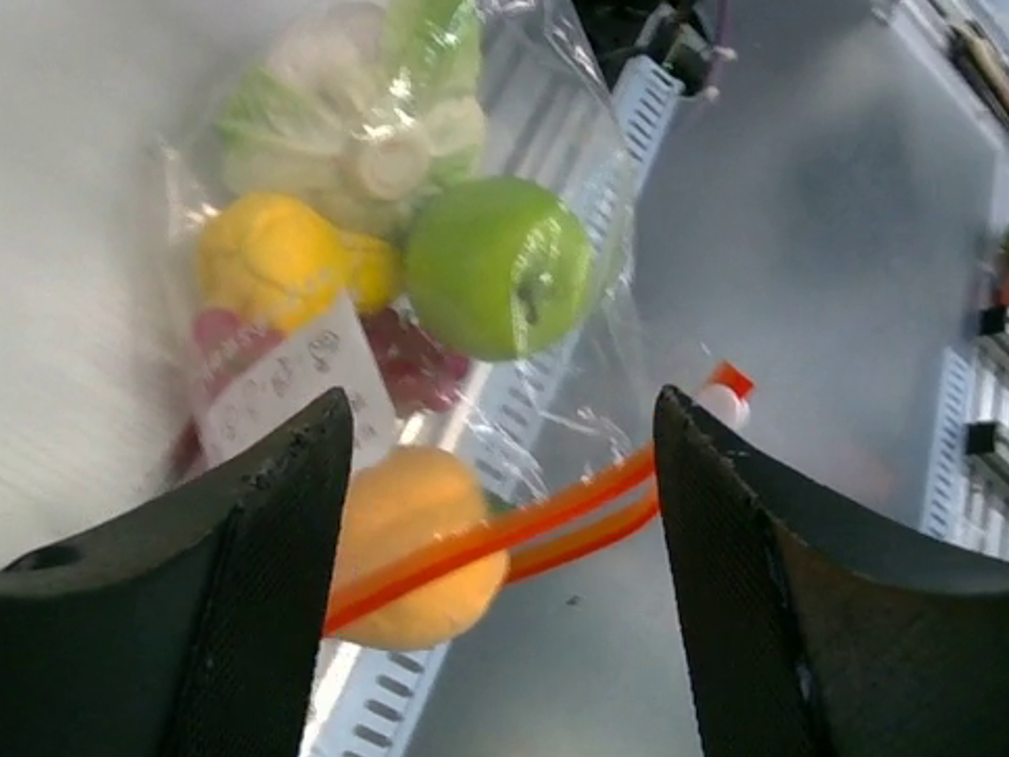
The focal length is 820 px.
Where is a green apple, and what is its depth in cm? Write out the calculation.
Position in the image: (499, 257)
Edges: (405, 269), (591, 269)
Size in the image = 591 - 405 = 186 px
True size ≈ 7.9 cm
Depth = focal length · true size / size in the image = 820 · 7.9 / 186 = 34.8 cm
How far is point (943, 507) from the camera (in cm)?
62.8
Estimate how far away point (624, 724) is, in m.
0.421
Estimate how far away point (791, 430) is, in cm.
55.1
